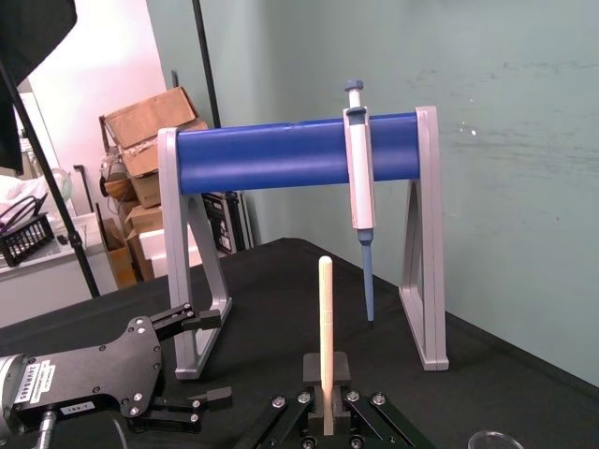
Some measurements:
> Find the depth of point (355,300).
About 55.3 centimetres.
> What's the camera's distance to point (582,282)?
About 60.4 centimetres.
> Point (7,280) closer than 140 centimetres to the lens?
Yes.
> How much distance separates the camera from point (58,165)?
About 214.2 centimetres.
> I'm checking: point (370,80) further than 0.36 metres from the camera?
Yes.
